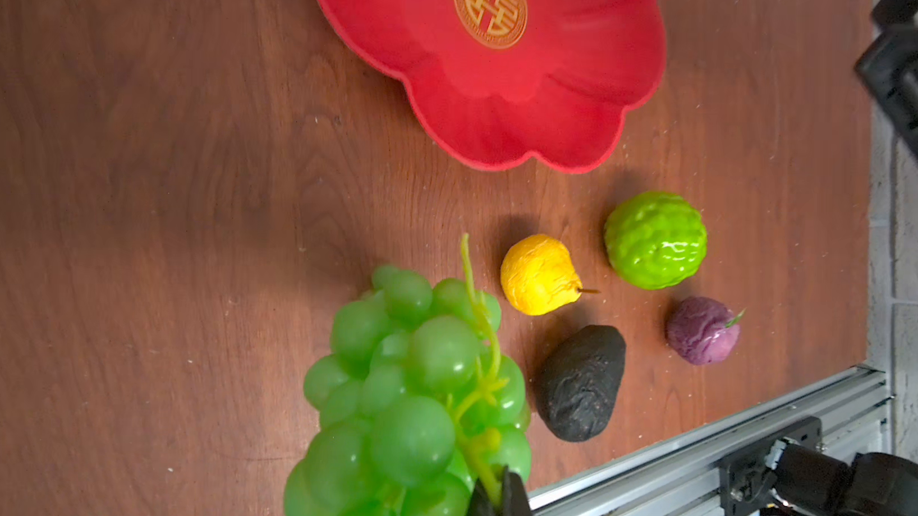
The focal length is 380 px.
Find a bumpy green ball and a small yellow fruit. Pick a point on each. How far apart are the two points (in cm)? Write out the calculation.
Bumpy green ball: pixel (656, 234), depth ≈ 28.2 cm
Small yellow fruit: pixel (540, 281), depth ≈ 25.4 cm
Offset in the image plane ≈ 9.5 cm
Depth offset = 28.2 - 25.4 = 2.8 cm
Straight-line distance = sqrt(offset in the image plane^2 + depth offset^2) = sqrt(9.5^2 + 2.8^2) = 9.9 cm
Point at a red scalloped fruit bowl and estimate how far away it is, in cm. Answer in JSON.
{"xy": [510, 21], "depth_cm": 27.6}
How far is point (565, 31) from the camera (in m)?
0.297
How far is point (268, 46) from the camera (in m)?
0.214
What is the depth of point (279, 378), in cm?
22.6
